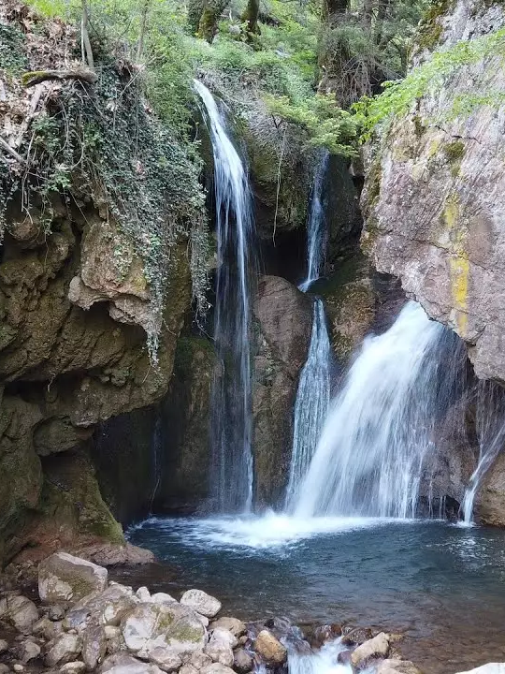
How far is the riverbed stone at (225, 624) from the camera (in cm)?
693.8
